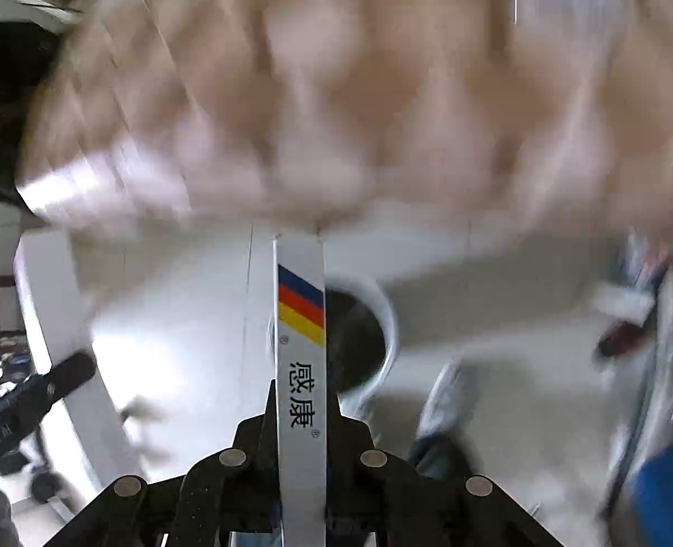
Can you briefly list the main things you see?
Thin white box, round bin, shoes, quilted beige-pink item
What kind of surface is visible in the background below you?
It is a pale, shiny tiled floor.
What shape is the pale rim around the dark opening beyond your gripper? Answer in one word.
Round
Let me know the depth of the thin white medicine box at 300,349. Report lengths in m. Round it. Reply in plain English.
Measured from the camera, the thin white medicine box at 300,349 is 0.08 m away.
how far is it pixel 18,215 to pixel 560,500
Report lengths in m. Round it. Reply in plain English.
Going straight from pixel 18,215 to pixel 560,500 covers 3.03 m.
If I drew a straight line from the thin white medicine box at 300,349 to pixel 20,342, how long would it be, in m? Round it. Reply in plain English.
The real-world distance between the thin white medicine box at 300,349 and pixel 20,342 is approximately 2.42 m.
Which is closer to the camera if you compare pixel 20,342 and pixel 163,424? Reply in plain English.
Measured from the camera, the closer of pixel 20,342 and pixel 163,424 is pixel 163,424.
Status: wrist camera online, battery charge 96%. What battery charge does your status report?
My battery charge is 96%.
